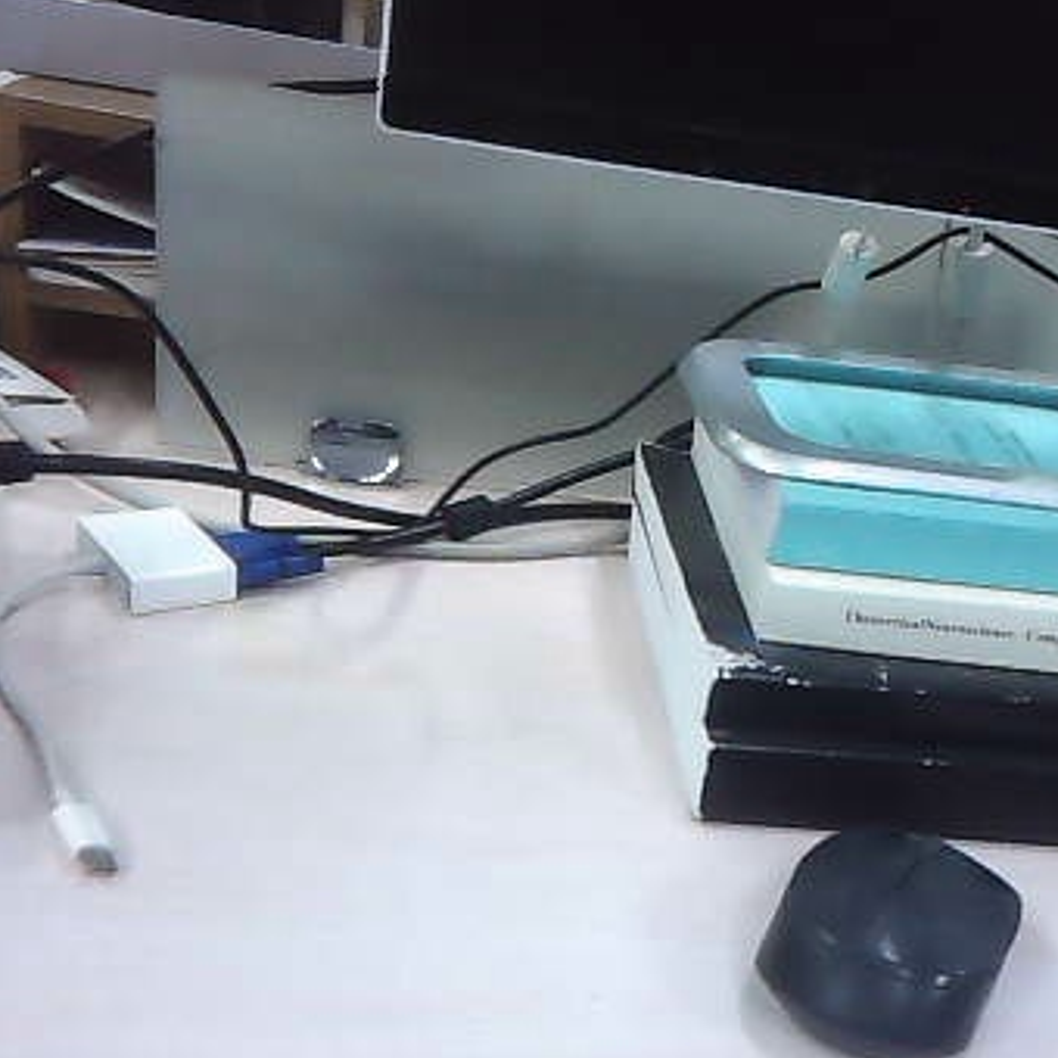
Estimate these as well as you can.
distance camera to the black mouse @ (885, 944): 23.0 cm.
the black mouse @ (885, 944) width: 3.6 cm.
